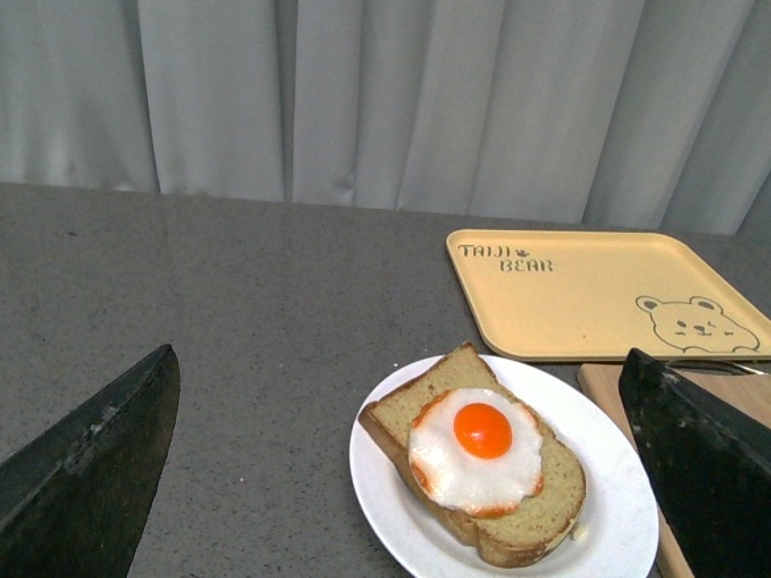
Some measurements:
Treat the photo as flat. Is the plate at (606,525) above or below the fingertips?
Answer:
In the photo, the plate at (606,525) is below the fingertips.
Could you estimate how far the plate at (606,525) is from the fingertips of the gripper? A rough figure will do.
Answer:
32cm from the fingertips.
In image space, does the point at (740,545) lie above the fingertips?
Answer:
No.
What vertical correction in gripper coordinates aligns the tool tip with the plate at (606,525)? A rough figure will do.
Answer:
It's 24cm down.
